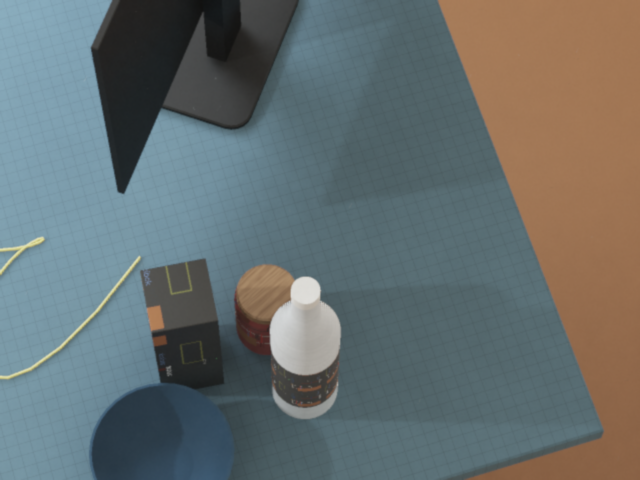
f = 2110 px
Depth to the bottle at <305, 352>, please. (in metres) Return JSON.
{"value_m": 2.25}
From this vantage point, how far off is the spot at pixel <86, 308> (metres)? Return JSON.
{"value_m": 2.48}
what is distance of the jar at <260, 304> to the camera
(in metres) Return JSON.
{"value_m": 2.37}
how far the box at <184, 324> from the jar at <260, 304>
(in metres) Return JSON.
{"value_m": 0.14}
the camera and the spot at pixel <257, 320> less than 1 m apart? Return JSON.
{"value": false}
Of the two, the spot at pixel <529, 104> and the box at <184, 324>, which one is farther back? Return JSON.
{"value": "spot at pixel <529, 104>"}
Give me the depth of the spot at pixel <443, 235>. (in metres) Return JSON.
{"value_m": 2.52}
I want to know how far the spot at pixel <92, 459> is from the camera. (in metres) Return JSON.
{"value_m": 2.35}
